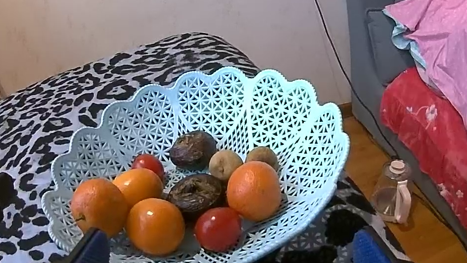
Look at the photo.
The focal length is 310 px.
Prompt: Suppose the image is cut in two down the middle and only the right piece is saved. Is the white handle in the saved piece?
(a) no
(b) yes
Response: b

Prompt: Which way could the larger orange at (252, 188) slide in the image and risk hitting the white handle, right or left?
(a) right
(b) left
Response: a

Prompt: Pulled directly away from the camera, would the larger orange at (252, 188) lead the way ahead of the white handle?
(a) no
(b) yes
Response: a

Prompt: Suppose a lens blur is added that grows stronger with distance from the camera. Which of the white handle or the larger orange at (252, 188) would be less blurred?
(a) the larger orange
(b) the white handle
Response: a

